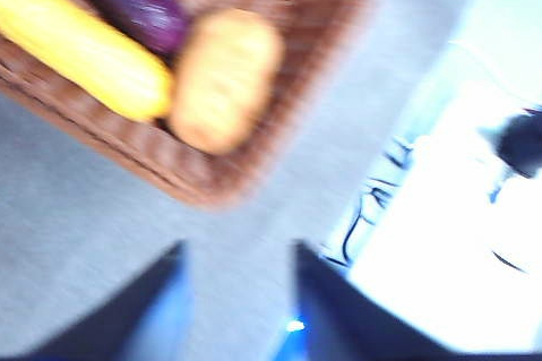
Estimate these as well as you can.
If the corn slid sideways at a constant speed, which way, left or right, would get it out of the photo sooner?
left

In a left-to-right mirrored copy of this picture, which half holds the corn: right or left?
right

